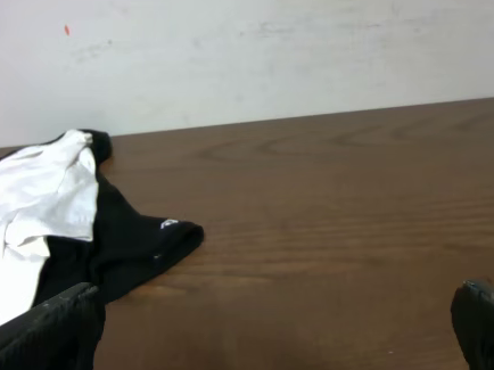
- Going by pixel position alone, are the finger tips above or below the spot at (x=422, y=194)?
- below
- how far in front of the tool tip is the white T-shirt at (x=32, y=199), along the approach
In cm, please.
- 26cm
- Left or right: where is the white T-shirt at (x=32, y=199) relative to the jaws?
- left
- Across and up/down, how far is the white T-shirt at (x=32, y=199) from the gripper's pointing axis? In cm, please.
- left: 26cm, down: 12cm
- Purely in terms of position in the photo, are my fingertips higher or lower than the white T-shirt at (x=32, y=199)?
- lower
